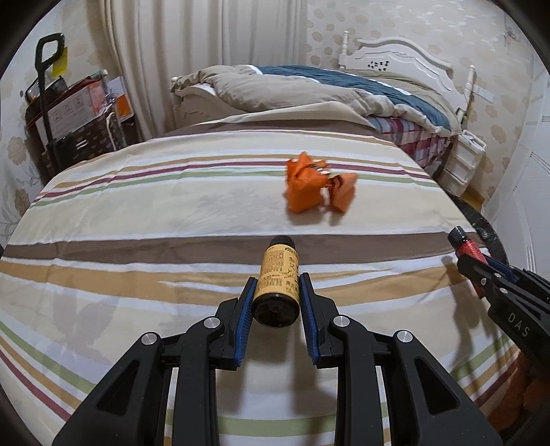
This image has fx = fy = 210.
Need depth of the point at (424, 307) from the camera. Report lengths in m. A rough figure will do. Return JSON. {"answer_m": 0.13}
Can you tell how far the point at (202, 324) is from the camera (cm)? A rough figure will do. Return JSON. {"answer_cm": 8}
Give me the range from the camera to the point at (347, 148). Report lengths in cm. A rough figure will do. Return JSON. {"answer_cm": 30}
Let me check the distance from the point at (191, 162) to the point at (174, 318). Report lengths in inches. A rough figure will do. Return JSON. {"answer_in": 8}
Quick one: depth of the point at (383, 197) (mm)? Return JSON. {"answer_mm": 222}
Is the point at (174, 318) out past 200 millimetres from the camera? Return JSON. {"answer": false}
